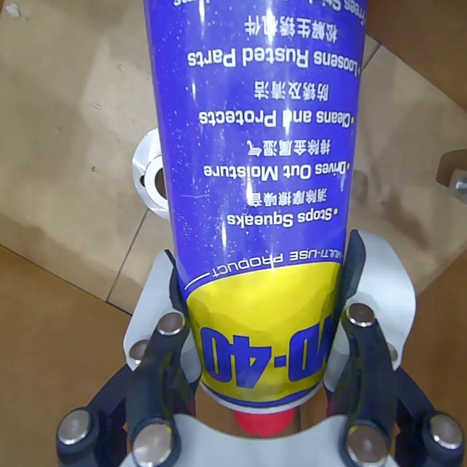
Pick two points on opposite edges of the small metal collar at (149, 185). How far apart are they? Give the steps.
Real size ≈ 4.1 cm
Endpoints: (143, 138), (153, 212)
Size in pixels = √((153 - 143)² + (212 - 138)²) = 75 px
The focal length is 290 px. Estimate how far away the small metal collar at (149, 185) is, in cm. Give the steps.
Distance from the camera = focal length · real size / size in pixels = 290 · 4.1 / 75 = 15.9 cm
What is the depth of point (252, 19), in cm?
6.1
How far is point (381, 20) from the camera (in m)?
0.114
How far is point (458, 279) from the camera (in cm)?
17.4
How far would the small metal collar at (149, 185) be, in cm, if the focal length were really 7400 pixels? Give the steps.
Distance from the camera = focal length · real size / size in pixels = 7400 · 4.1 / 75 = 404.5 cm
